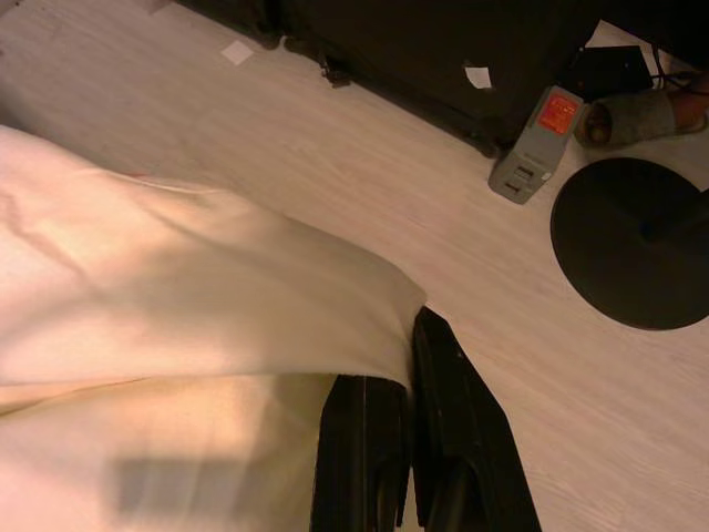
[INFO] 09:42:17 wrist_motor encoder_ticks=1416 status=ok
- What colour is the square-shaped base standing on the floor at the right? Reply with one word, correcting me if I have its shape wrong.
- Round
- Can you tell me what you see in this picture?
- Your black gripper is holding a pale cloth above a light wood-look floor, with a grey device, a round black base, a dark item and part of someone's foot nearby.
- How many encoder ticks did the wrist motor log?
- The wrist motor logged 1416 encoder ticks.
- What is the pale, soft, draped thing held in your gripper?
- A piece of cloth
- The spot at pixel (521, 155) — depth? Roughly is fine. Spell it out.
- Seven hundred one millimetres.
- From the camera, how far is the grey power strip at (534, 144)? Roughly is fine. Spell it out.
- Seven hundred five millimetres.
